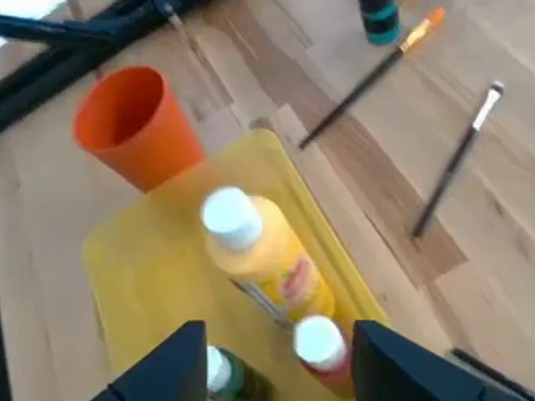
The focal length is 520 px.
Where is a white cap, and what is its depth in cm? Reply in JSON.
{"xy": [233, 220], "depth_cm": 27.0}
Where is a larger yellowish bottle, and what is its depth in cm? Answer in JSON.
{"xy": [253, 244], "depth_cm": 28.4}
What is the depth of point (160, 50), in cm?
62.5
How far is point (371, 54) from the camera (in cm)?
49.9
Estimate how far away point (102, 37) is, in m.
0.637
